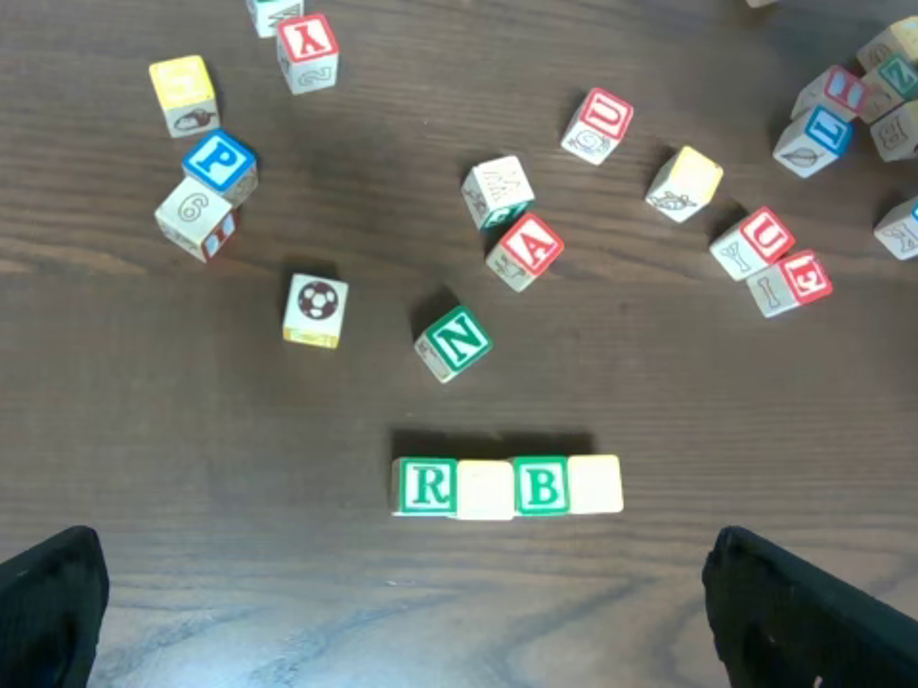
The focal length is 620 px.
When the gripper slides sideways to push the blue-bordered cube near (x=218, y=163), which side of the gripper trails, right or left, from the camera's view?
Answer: right
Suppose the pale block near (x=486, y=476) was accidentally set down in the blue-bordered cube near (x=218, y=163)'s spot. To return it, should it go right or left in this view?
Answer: right
